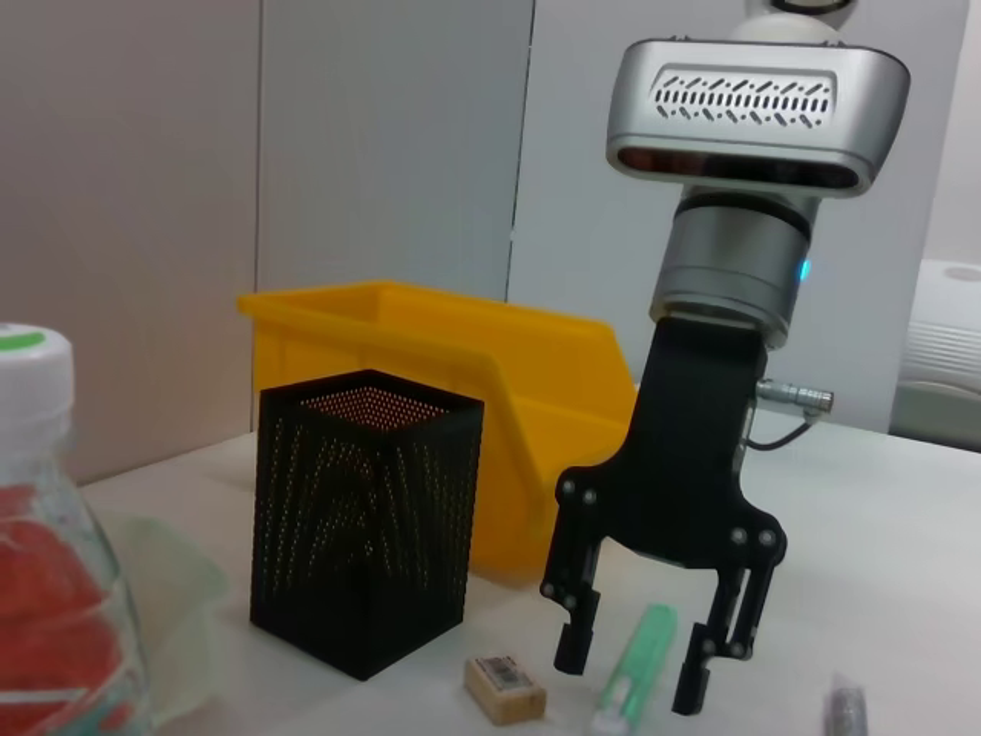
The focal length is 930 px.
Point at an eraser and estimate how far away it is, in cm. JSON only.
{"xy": [506, 684], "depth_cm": 37.5}
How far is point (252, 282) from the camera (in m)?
0.665
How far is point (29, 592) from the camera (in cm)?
16.8
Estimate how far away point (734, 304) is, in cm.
33.8
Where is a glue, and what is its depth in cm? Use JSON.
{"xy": [644, 646], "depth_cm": 42.2}
